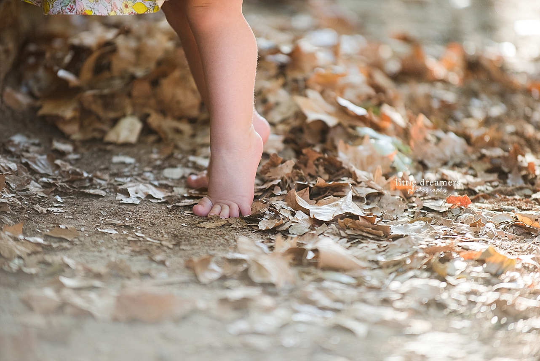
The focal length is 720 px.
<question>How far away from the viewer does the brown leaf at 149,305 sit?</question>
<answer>~74.7 cm.</answer>
